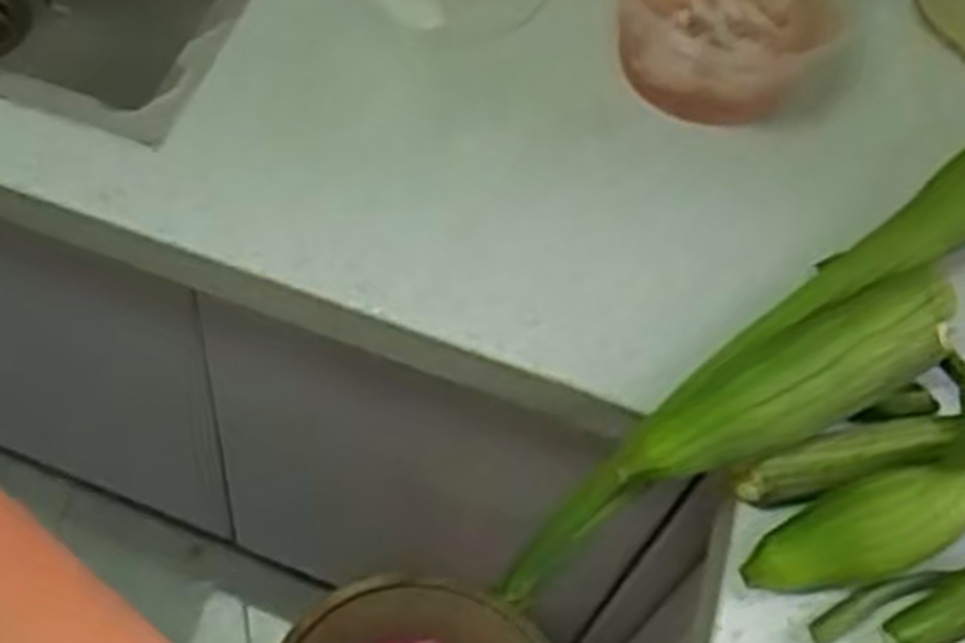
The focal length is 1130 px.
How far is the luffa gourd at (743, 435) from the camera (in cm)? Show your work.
Opposite edges: (522, 552), (955, 296)
Real size: about 27.5 cm
Size in the image = sqrt((955 - 522)^2 + (552 - 296)^2) = 503 px
Depth = focal length * real size / size in the image = 1130 * 27.5 / 503 = 61.8 cm
